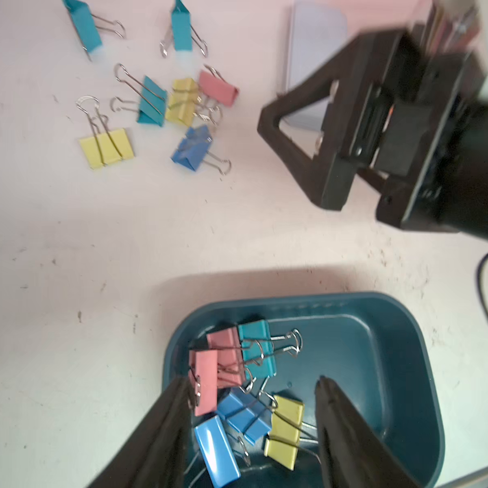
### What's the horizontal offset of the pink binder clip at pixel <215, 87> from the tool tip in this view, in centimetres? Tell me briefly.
Roughly 4.7 cm left.

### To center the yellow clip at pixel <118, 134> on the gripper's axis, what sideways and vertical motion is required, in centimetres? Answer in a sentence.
To center the yellow clip at pixel <118, 134> on the tool axis, the gripper moves 15.5 cm left and 4.6 cm up.

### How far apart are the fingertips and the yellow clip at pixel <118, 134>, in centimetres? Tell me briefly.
About 32.1 cm from the yellow clip at pixel <118, 134>.

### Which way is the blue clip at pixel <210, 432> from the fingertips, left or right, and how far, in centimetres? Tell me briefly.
3.5 cm left, more or less.

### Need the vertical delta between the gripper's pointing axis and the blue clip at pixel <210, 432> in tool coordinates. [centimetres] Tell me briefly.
Just 16.4 cm down.

